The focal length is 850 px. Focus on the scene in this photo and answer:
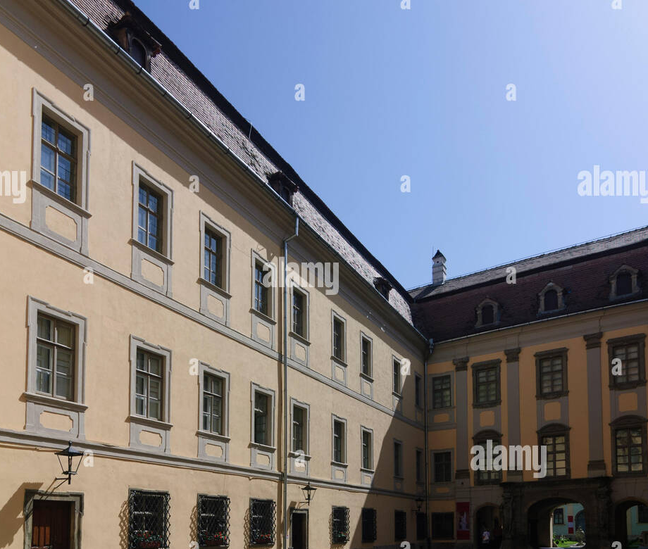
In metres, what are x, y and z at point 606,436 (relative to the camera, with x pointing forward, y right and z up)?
(31.93, 10.53, -6.04)

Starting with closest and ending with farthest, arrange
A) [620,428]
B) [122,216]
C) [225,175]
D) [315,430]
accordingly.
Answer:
1. [122,216]
2. [225,175]
3. [315,430]
4. [620,428]

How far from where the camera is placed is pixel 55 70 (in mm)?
15410

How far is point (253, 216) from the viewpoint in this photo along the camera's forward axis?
22476 millimetres

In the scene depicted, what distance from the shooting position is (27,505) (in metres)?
13.3

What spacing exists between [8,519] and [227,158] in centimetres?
1048

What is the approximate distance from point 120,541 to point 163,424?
8.56 ft

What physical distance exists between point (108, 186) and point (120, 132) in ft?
4.32

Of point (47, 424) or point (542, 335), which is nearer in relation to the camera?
point (47, 424)

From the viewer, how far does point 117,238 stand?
650 inches

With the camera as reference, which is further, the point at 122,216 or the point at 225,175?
the point at 225,175

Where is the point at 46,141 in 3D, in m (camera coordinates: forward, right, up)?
(15.06, -4.90, 2.36)

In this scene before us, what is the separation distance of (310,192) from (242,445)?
10.2m

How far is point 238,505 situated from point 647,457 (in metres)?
17.6

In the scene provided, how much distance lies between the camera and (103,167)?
1636cm

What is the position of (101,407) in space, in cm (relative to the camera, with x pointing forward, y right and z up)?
(1546, -408, -243)

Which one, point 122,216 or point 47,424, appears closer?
point 47,424

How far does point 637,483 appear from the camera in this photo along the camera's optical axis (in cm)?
3082

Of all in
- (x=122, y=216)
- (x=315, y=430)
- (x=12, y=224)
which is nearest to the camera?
(x=12, y=224)

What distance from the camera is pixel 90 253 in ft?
51.3

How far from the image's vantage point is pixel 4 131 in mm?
13781

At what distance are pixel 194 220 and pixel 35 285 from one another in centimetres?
581

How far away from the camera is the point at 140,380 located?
16881 mm
